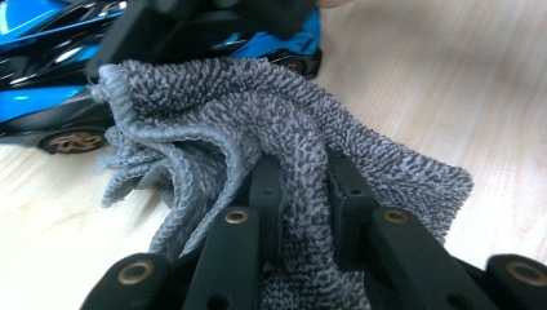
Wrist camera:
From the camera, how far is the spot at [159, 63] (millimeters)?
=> 78
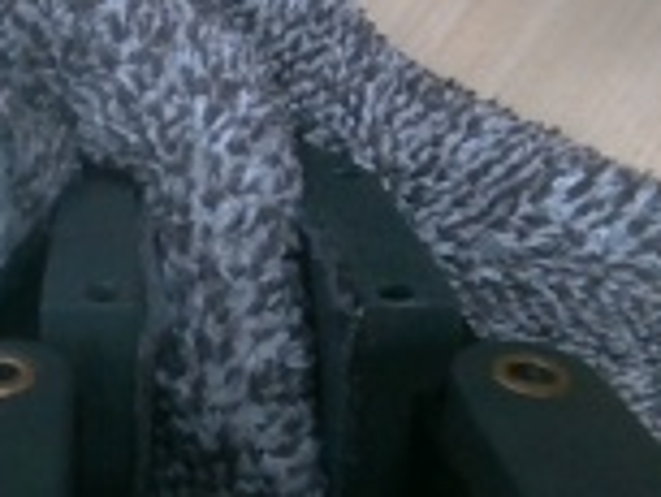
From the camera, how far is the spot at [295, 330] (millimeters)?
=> 79
